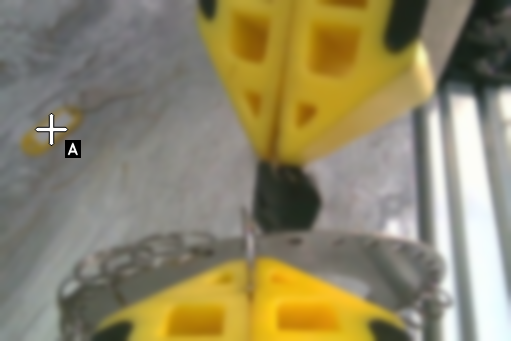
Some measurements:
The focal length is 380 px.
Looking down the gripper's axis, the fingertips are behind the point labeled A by one hundred eighty-eight millimetres.
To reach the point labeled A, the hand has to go left.
